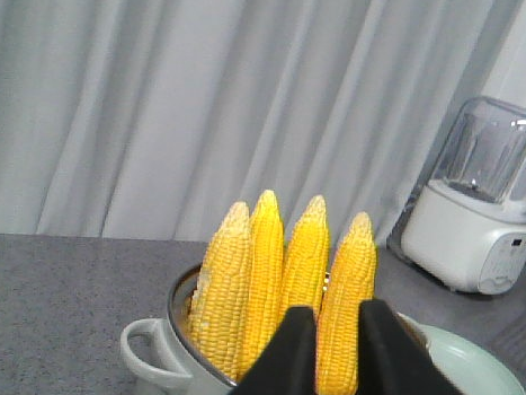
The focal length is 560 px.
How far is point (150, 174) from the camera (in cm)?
79.6
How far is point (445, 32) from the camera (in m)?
0.955
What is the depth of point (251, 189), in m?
0.905
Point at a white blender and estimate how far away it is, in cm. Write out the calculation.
Location: (467, 229)
Edges: (447, 286), (521, 109)
Apparent span = √((521 − 447)² + (286 − 109)²) = 192 px
Actual span ≈ 36.0 cm
Depth = focal length × actual span ÷ apparent span = 560 × 36.0 ÷ 192 = 105.0 cm
